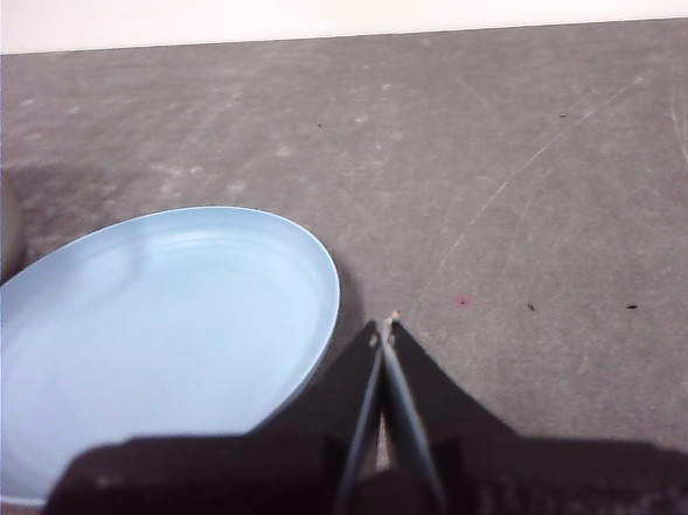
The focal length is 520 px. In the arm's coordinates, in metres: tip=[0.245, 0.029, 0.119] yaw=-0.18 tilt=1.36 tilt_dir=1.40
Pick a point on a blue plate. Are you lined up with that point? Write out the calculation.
Blue plate: at (180, 321)
Going straight down, the gripper lands: below the picture
Offset right in the picture ~ -0.120 m
Offset up in the picture ~ 0.127 m
Picture right, in the arm's axes = (cos(yaw), sin(yaw)) = (cos(-0.18), sin(-0.18)) = (0.984, -0.179)
Picture up, in the arm's axes = (-sin(yaw), cos(yaw)) = (0.179, 0.984)
Move = offset right * picture right + offset up * picture up = -0.120 * (0.984, -0.179) + 0.127 * (0.179, 0.984) = (-0.095, 0.146) m
Goal = tip + move = (0.245, 0.029) + (-0.095, 0.146) = (0.150, 0.175) m
Length of the move = sqrt((-0.095)**2 + 0.146**2) = 0.174 m
Lined up (within 0.02 m)? 0.174 >= 0.02, so no
